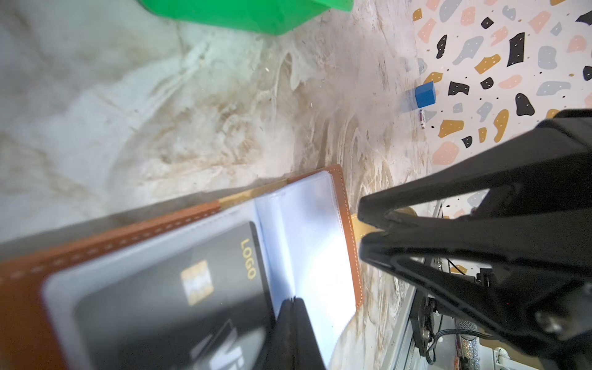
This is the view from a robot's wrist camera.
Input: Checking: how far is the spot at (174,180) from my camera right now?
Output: 0.07 m from the camera.
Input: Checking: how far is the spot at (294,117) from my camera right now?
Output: 0.13 m from the camera.
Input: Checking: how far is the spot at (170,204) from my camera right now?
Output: 0.07 m from the camera.
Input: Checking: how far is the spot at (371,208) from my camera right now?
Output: 0.11 m from the camera.
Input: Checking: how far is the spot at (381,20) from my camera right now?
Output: 0.28 m from the camera.
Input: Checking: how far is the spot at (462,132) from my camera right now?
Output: 0.52 m from the camera.
